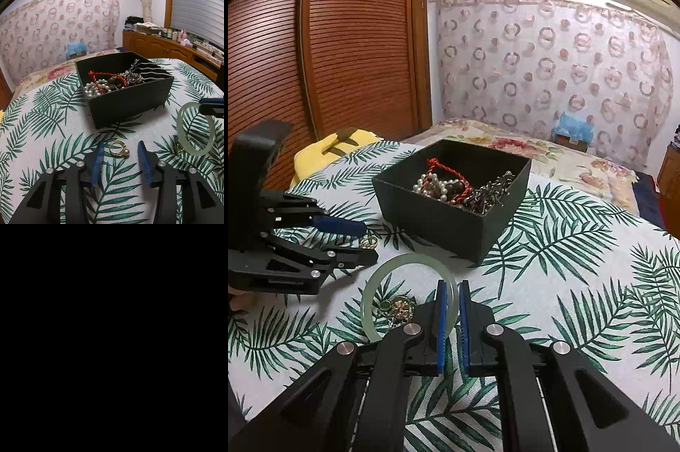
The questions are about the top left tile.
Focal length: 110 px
Verify: the leaf-print cloth @ 40,120 has smaller depth from the camera than the black box @ 121,96.
no

Give me the range from the camera to the surface at 133,61. Round it.
8 inches or so.

Which is further into the scene, the surface at 135,182 or the surface at 83,42?
That would be the surface at 83,42.

